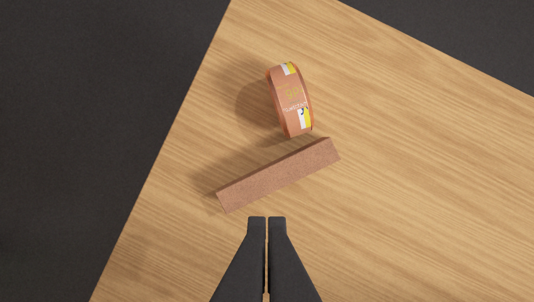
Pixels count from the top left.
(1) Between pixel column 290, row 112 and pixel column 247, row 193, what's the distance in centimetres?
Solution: 10.9
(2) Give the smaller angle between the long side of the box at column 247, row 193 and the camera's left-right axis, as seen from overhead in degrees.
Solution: 26
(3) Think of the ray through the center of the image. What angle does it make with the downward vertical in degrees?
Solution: 4
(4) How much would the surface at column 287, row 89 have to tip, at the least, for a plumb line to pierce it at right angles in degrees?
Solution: 10
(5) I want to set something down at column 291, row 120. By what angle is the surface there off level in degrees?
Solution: 36
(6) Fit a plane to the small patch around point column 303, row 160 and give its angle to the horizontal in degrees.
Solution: 0
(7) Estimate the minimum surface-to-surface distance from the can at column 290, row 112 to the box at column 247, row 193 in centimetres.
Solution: 1.5
